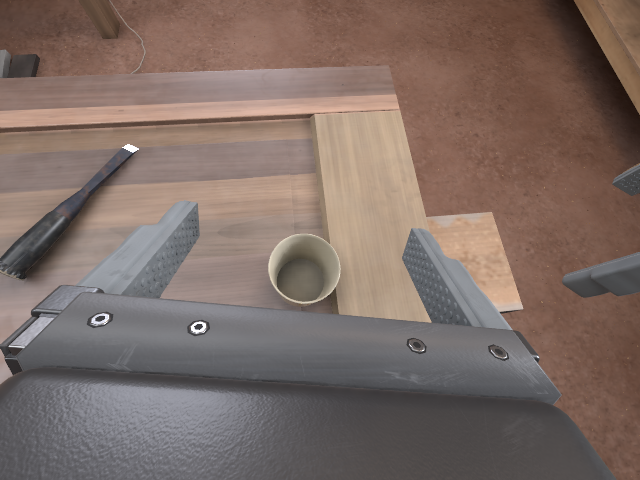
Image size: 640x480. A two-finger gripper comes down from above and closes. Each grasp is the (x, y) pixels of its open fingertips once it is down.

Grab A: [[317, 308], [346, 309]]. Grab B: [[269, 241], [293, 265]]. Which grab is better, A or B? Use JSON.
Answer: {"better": "B", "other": "finger_hits_object"}

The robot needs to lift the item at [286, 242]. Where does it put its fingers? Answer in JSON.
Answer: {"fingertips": [[317, 274], [345, 274]]}

